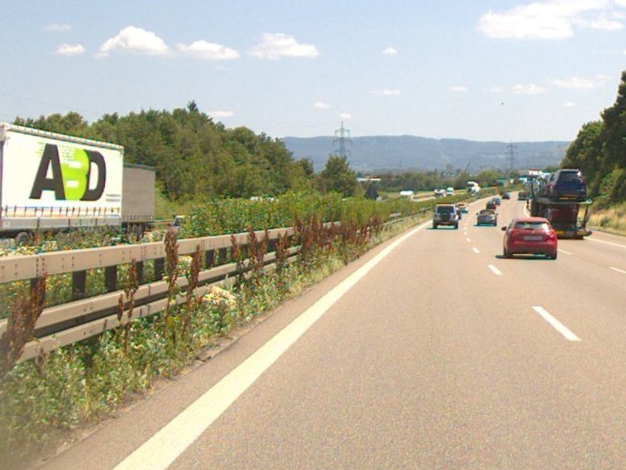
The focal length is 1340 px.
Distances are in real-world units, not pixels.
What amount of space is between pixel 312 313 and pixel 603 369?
26.3 ft

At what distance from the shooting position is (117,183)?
172ft

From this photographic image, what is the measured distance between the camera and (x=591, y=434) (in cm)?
951

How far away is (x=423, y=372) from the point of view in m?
13.3

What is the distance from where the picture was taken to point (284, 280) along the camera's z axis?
2424 centimetres

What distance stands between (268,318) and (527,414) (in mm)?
9785

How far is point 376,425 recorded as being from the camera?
9.91 meters

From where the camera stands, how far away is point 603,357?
48.3 feet

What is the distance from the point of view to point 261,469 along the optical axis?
27.1ft

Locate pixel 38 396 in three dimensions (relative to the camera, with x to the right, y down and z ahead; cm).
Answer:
(-186, 105, 939)

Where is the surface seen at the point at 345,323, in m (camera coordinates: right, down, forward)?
(0.46, 1.21, 19.13)

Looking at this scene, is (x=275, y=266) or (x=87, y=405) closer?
(x=87, y=405)

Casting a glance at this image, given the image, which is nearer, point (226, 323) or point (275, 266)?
point (226, 323)

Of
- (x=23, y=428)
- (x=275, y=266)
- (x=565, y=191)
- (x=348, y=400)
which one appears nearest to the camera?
(x=23, y=428)

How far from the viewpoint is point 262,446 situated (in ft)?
29.8

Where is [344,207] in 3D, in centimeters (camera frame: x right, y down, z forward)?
(114, -94, 4780)

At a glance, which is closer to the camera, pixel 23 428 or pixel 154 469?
pixel 154 469

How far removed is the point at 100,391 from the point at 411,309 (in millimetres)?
11346

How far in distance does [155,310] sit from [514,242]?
3160cm

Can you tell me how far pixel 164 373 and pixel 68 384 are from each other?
279 centimetres

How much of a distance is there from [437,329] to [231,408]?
7766 mm

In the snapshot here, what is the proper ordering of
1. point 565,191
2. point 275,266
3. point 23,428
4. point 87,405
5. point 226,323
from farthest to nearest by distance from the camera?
1. point 565,191
2. point 275,266
3. point 226,323
4. point 87,405
5. point 23,428

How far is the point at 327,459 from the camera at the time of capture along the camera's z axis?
8.55 meters
